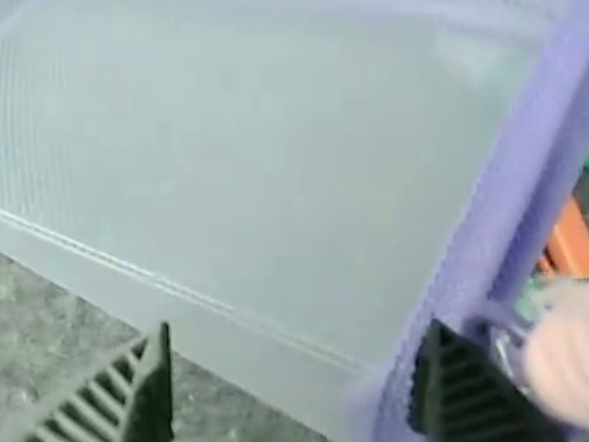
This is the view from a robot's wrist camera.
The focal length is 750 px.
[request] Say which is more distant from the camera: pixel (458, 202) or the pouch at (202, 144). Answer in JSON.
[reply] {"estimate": "pouch at (202, 144)"}
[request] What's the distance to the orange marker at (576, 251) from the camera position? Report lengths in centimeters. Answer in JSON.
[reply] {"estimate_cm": 21.7}
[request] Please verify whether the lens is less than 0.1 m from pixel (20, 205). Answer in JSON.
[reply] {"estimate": false}
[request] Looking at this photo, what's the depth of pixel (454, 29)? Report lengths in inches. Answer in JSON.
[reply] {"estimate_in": 9.0}
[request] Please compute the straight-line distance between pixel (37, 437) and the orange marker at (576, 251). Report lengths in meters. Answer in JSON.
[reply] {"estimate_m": 0.167}
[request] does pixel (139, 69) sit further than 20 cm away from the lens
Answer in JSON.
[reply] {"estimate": true}
